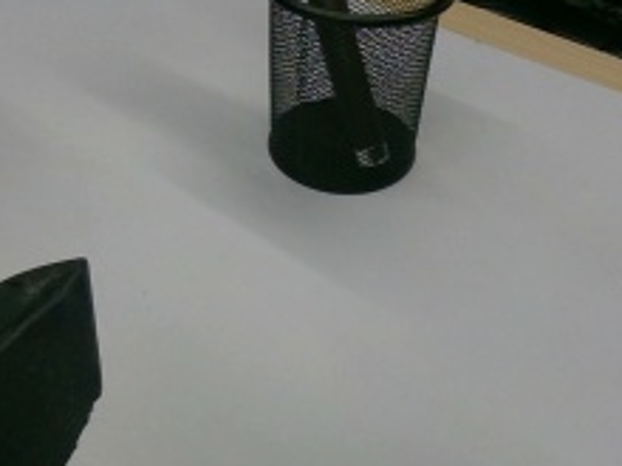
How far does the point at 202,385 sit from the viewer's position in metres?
0.238

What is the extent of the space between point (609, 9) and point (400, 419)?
2.033 metres

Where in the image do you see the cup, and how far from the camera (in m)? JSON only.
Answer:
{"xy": [349, 63], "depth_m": 0.269}

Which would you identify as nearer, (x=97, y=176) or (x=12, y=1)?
(x=97, y=176)

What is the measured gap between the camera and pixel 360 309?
26.7cm

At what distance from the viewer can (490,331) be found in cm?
26.2

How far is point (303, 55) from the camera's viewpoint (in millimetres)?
274

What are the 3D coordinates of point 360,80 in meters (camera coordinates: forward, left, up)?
(0.276, -0.022, 0.068)

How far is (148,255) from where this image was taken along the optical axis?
0.285 m

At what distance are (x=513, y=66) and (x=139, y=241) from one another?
28.6cm

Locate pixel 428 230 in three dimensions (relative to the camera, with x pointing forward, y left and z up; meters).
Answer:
(0.305, -0.059, 0.001)

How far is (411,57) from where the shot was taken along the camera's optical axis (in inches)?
10.90

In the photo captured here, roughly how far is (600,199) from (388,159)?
118 millimetres

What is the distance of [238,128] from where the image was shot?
1.177 feet

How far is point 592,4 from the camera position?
75.32 inches

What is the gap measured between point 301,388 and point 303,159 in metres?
0.124

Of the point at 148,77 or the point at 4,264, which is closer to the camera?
the point at 4,264
